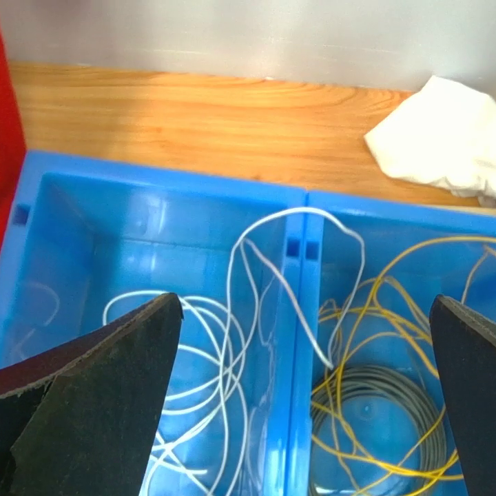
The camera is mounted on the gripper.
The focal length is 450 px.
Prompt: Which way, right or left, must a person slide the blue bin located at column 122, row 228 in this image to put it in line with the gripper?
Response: right

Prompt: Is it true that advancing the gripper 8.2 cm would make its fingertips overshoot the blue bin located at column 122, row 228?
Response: No.

